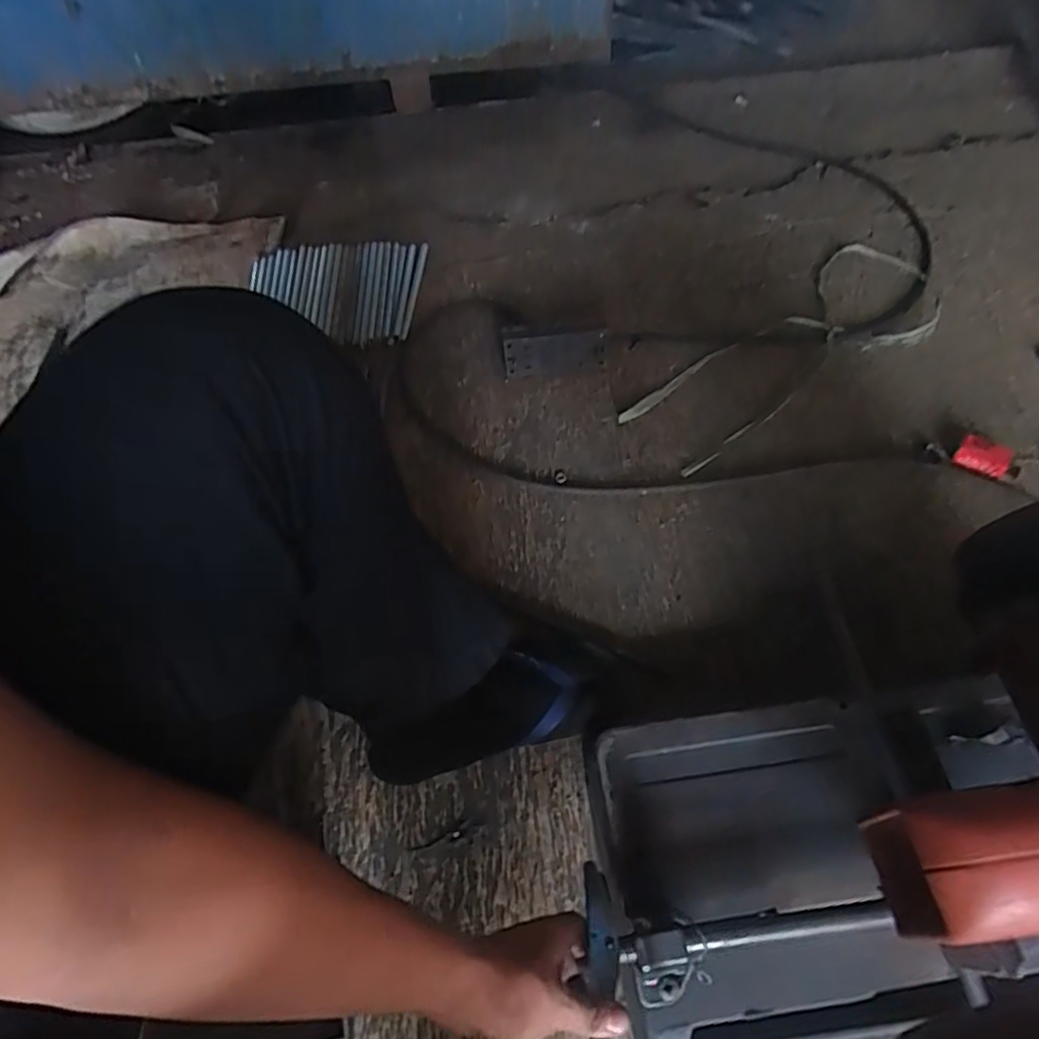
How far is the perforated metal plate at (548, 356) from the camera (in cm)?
82.3
